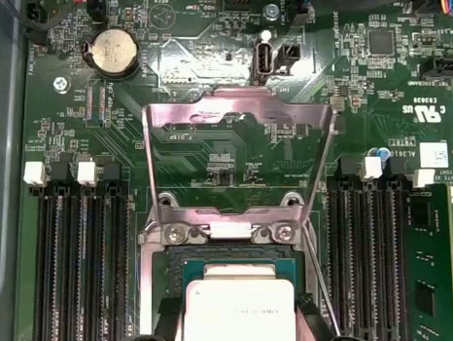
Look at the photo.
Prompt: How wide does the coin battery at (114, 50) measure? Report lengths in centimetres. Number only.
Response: 2.2

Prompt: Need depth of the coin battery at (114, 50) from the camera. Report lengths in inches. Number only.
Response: 6.6

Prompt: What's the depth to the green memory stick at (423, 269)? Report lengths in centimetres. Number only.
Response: 15.3

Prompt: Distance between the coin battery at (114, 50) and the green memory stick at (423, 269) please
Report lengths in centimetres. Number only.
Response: 15.8

